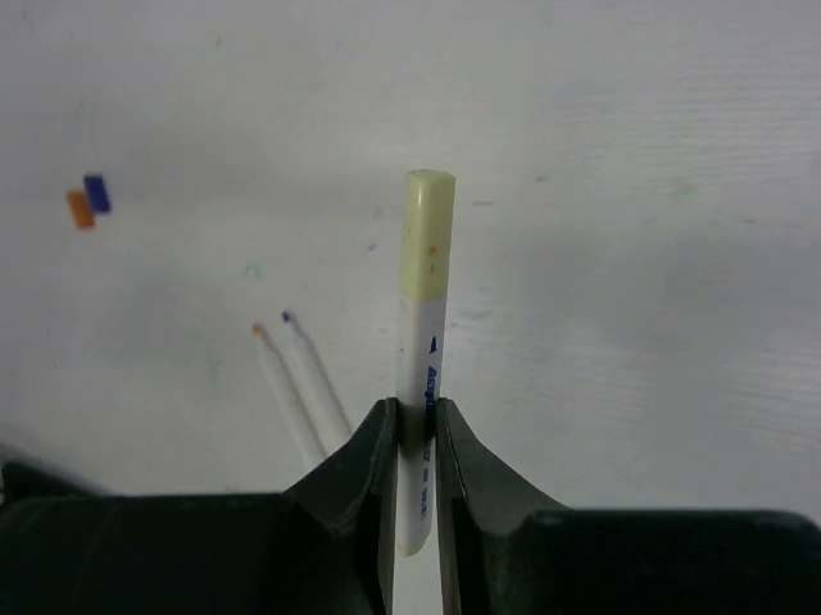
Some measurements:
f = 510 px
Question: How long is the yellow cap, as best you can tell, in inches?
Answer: 1.2

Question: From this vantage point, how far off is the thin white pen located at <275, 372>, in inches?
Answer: 13.8

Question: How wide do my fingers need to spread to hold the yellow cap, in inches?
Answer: 0.5

